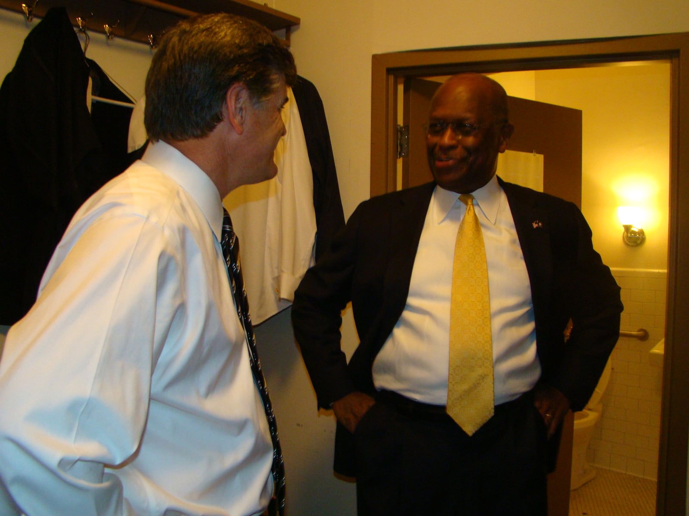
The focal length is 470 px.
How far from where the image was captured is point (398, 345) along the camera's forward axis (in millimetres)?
1243

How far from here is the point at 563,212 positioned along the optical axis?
139 cm

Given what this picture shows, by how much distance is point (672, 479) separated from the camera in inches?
63.4

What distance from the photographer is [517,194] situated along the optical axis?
55.1 inches

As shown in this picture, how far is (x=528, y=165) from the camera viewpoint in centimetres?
226

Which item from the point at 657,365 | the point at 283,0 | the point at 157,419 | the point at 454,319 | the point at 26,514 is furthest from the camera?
the point at 657,365

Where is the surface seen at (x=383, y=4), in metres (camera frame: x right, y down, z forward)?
(0.15, -1.00, 1.86)

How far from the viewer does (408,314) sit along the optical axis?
1.25m

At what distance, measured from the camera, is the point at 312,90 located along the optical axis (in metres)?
1.88

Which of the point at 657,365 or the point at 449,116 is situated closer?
the point at 449,116

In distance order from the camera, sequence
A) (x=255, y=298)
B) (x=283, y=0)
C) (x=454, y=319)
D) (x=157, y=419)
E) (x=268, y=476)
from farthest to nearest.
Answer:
(x=283, y=0), (x=255, y=298), (x=454, y=319), (x=268, y=476), (x=157, y=419)

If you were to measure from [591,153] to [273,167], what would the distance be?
3020 mm

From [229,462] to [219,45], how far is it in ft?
2.27

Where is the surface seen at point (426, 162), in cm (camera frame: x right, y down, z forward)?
(34, -40, 199)

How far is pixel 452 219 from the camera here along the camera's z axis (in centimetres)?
134

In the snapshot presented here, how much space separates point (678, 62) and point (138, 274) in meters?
1.83

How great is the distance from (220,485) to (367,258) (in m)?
0.77

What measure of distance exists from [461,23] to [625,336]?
2370mm

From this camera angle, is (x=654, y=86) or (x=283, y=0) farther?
(x=654, y=86)

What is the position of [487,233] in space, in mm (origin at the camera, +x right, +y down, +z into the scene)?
(397, -67, 1312)

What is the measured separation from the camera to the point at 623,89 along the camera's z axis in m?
3.19

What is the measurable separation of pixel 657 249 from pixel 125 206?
11.0 feet

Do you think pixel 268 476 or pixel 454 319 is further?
pixel 454 319
